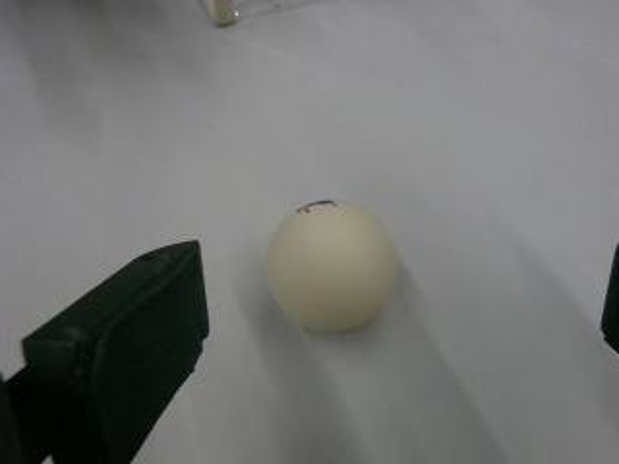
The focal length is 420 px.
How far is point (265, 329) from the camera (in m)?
0.14
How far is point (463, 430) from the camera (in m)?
0.12
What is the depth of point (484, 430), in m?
0.13
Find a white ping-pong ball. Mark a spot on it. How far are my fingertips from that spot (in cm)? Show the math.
Where the fingertips would meet: at (402, 256), depth ≈ 11.2 cm
White ping-pong ball: at (333, 265), depth ≈ 11.3 cm
Ahead = object depth - fingertip depth = 11.3 - 11.2 = 0.1 cm
Right of the fingertips ≈ -1.8 cm
Down from the fingertips ≈ 0.3 cm
Total distance = √(ahead² + right² + down²) = √(0.1² + (-1.8)² + 0.3²) = 1.8 cm
